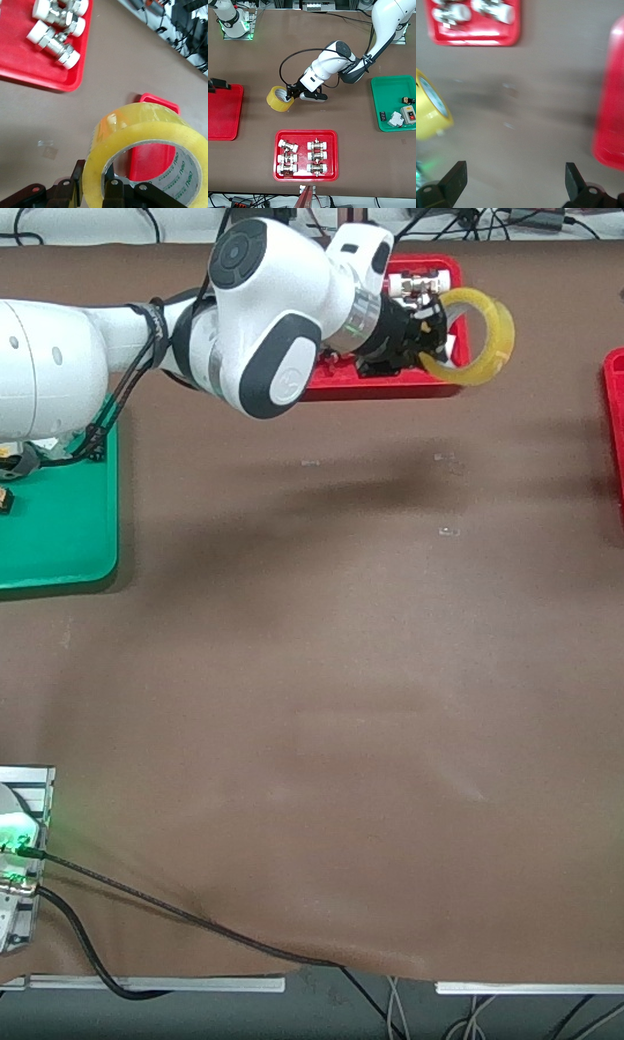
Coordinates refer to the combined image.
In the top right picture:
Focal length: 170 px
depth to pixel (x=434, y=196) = 10 centimeters
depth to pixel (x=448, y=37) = 56 centimeters
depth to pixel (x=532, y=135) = 51 centimeters
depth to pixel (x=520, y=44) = 45 centimeters
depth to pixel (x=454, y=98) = 64 centimeters
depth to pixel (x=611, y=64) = 33 centimeters
